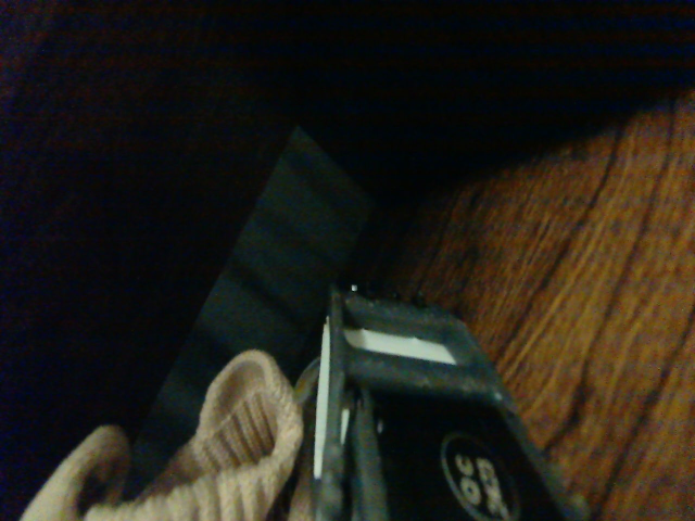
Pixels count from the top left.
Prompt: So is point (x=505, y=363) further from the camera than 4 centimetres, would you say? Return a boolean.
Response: true

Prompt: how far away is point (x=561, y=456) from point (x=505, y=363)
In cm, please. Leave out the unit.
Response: 2.4

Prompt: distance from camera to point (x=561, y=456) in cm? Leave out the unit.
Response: 6.0

